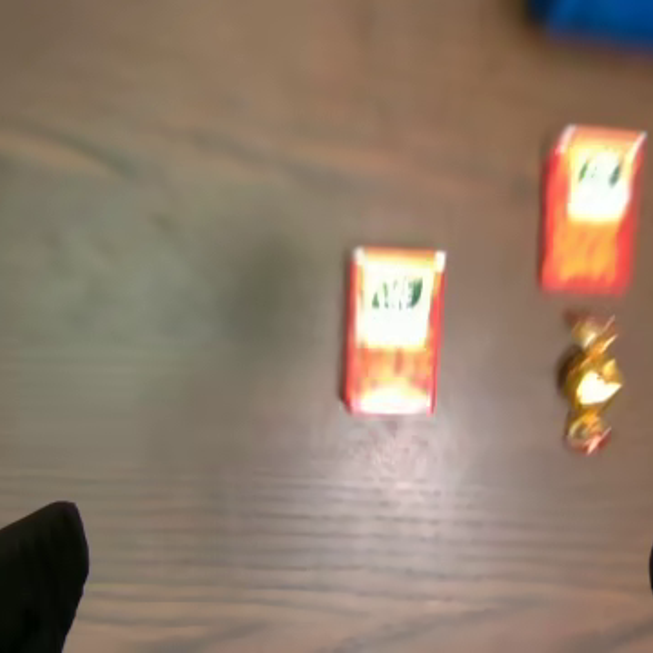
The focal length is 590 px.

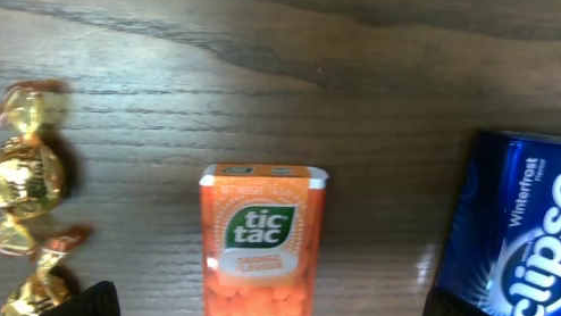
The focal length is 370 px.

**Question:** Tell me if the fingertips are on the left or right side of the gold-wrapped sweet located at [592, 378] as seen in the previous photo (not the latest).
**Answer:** left

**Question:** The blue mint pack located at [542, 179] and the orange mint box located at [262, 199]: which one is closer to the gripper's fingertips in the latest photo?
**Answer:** the orange mint box

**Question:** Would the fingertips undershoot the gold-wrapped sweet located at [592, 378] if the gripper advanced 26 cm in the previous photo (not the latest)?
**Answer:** no

